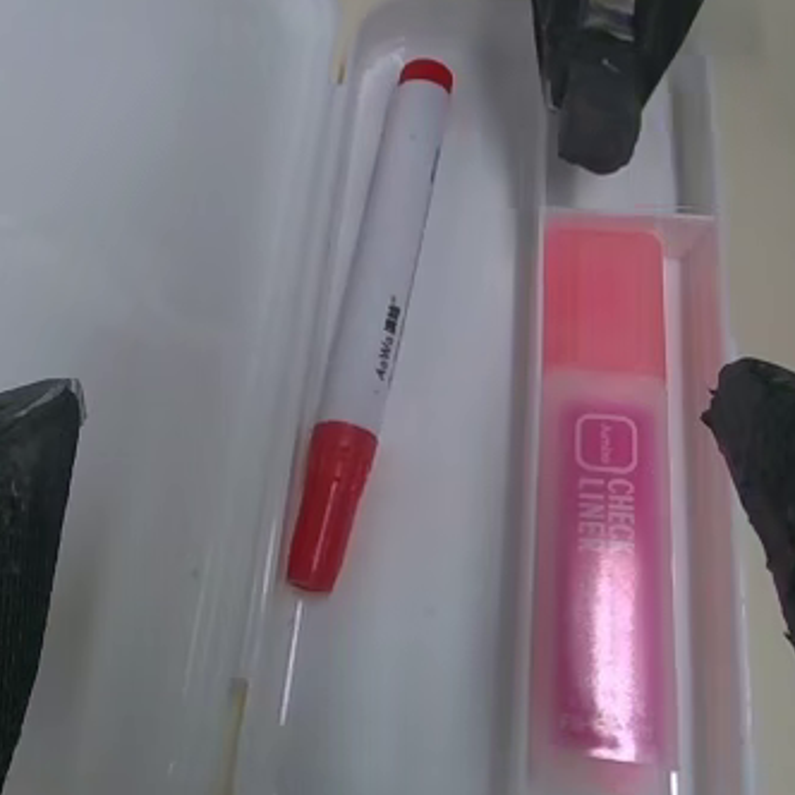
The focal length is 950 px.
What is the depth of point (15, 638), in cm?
8.2
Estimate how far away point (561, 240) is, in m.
0.209
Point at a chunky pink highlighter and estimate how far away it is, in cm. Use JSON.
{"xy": [607, 482], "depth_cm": 18.4}
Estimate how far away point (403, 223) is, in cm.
21.8
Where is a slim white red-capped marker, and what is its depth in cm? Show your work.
Pixel: (367, 329)
Edges: (338, 320), (401, 335)
Size in pixels = sqrt((401 - 338)^2 + (335 - 320)^2) = 65 px
Physical size ≈ 1.4 cm
Depth = focal length * physical size / size in pixels = 950 * 1.4 / 65 = 20.5 cm
